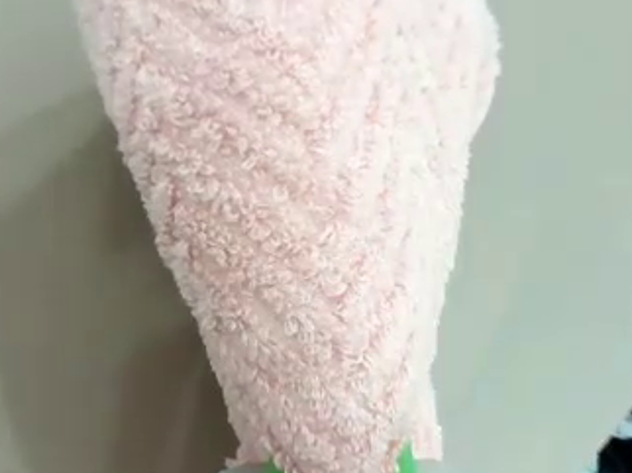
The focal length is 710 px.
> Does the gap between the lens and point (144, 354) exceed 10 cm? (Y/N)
Y
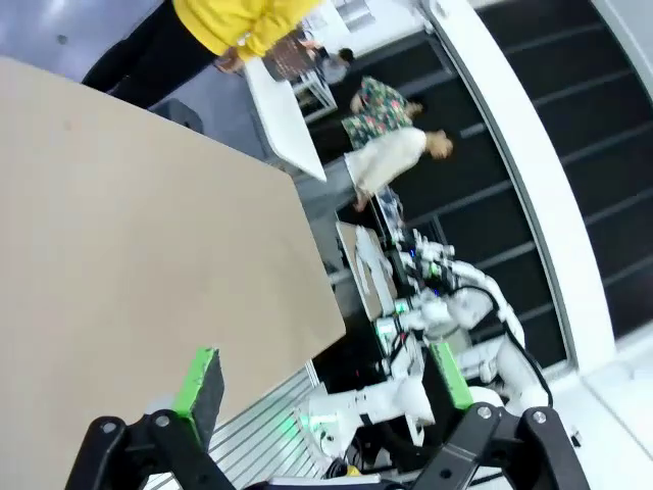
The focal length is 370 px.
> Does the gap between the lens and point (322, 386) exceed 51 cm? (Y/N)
Y
